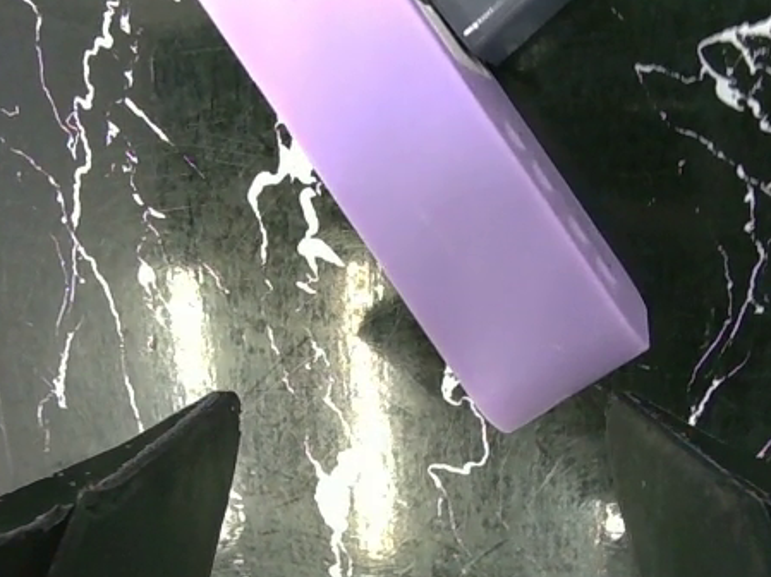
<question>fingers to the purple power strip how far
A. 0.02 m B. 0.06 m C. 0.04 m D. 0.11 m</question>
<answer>B.</answer>
